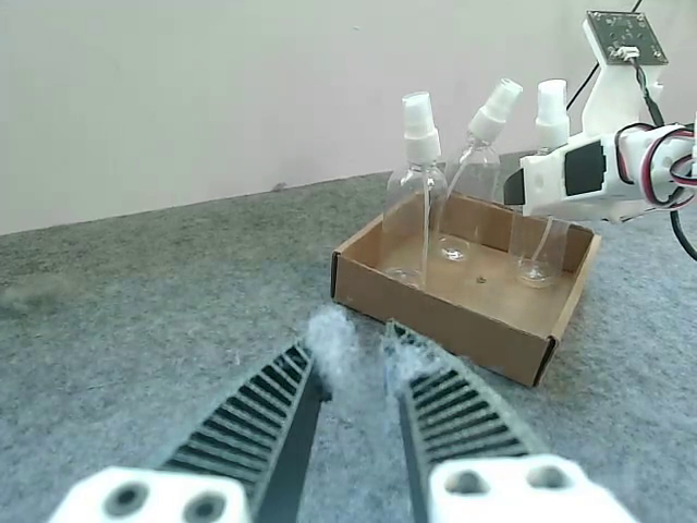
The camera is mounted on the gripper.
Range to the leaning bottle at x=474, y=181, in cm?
38.2 centimeters
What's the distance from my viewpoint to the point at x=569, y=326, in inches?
13.8 inches
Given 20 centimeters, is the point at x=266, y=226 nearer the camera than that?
no
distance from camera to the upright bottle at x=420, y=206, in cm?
33.7 centimeters
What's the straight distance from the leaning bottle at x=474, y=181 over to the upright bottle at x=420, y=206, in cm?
7.0 centimeters
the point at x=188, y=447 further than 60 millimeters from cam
yes
